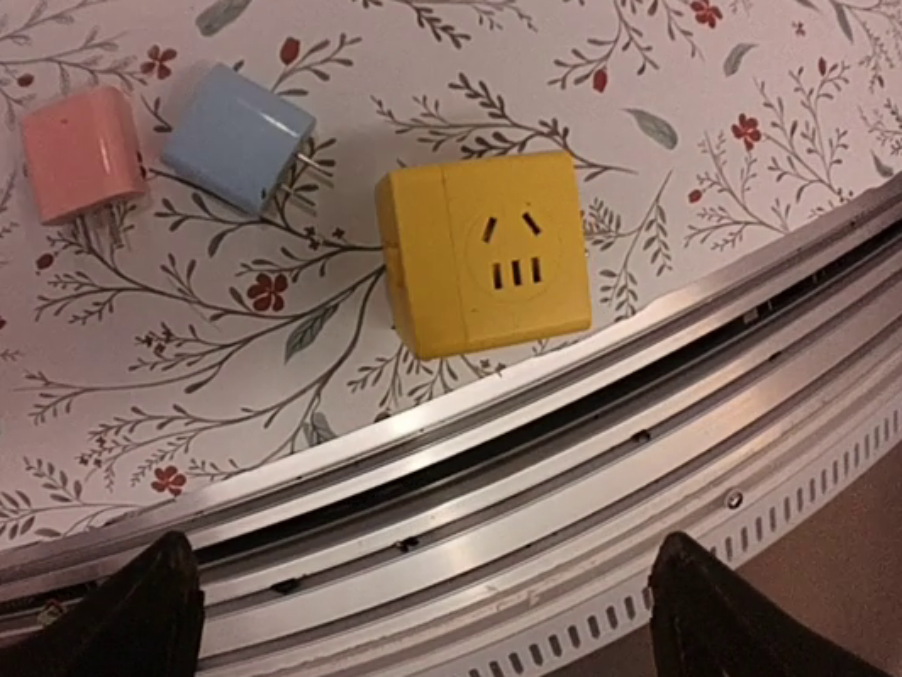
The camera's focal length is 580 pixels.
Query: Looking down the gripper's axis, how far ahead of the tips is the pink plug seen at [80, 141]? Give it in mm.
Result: It's 121 millimeters.
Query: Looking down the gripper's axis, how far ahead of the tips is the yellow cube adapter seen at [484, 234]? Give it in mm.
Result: It's 99 millimeters.
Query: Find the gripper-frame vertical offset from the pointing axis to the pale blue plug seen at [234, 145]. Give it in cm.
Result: The gripper should go 4.8 centimeters up.
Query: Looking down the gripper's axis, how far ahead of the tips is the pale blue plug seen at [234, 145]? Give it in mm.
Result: It's 128 millimeters.
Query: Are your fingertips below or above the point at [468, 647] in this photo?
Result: The fingertips appear above the point at [468, 647] in the photo.
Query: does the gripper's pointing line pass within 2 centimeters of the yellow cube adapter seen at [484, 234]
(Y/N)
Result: N
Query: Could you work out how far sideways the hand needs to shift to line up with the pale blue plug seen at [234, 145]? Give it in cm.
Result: Maybe 6.6 centimeters to the left.
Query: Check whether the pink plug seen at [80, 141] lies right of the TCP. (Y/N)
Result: N
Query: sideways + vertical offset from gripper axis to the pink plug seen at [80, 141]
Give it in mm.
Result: It's 124 millimeters to the left and 55 millimeters up.
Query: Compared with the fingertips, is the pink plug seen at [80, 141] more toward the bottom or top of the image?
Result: The pink plug seen at [80, 141] is closer to the top edge than the fingertips.
